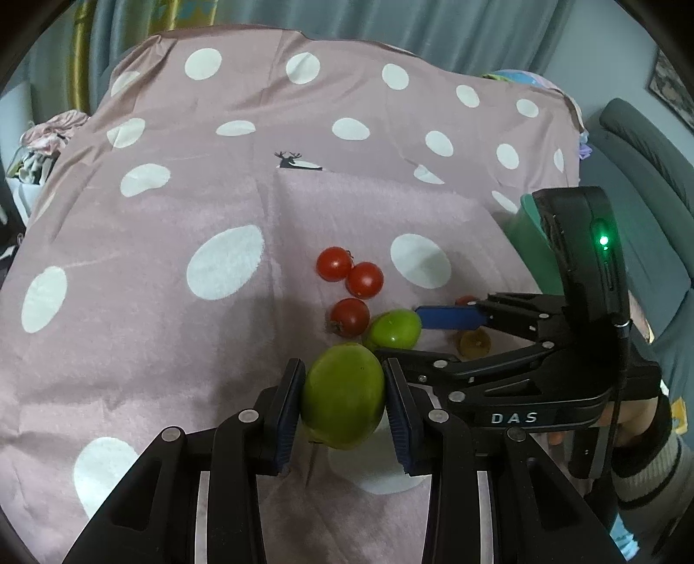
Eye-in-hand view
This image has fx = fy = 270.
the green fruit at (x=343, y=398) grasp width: 3 centimeters.
